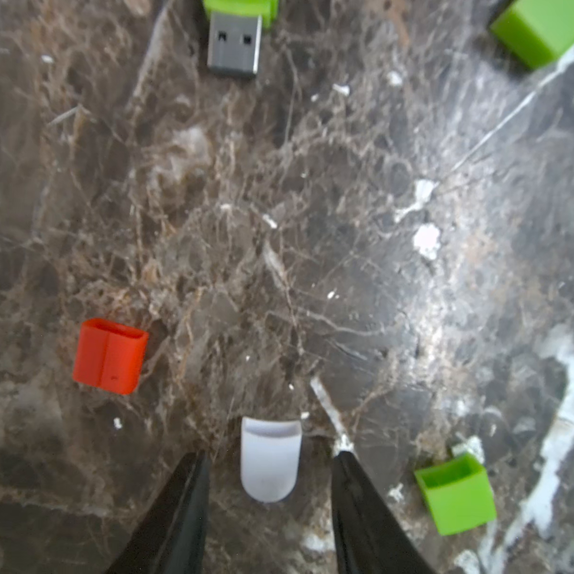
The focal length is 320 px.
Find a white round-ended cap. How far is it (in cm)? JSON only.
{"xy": [268, 465], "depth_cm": 9.2}
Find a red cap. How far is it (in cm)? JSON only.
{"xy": [110, 357], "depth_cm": 8.8}
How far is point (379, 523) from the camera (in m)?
0.067
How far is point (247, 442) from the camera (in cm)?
9.1
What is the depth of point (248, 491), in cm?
9.4
